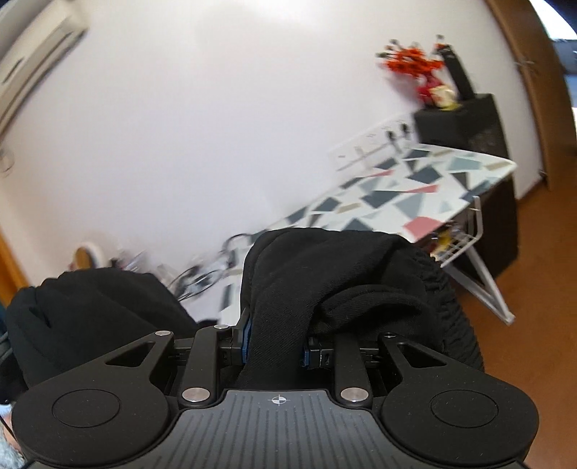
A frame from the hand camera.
Report the depth value at pixel [314, 202]. Use inches. A rough figure will do. Say it as you would aloud.
forty-six inches
Any idea how far pixel [455, 75] is from pixel [122, 115] (inches)? A rough figure will do. Say it as you would aloud.
fifty-eight inches
From the camera, how far is pixel [474, 284] (inches)? A rough figure will do. Say it as you would aloud.
forty-four inches
What depth would a depth sensor at the camera report for pixel [122, 115] (inches)? A rough figure will do. Say it as you would aloud.
thirty-nine inches
What is the depth value of pixel [455, 75] (inches)? A rough figure will do. Say it as you would aloud.
twenty-nine inches
